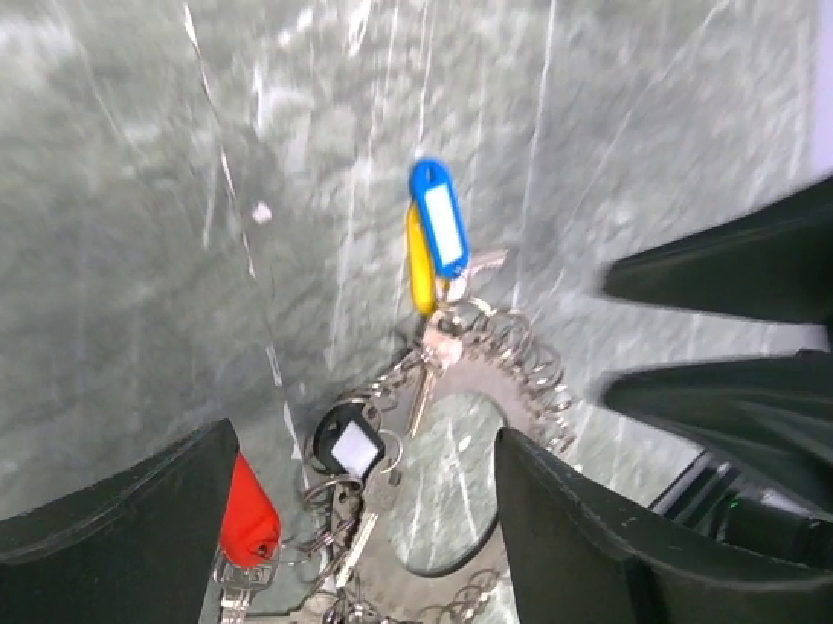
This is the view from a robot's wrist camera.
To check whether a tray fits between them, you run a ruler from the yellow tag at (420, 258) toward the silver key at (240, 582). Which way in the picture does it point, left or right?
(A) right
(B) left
(B) left

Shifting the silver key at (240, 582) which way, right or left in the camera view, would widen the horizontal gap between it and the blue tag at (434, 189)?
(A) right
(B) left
(B) left

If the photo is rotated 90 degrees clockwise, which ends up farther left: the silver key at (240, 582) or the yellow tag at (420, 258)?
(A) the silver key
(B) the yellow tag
(A) the silver key

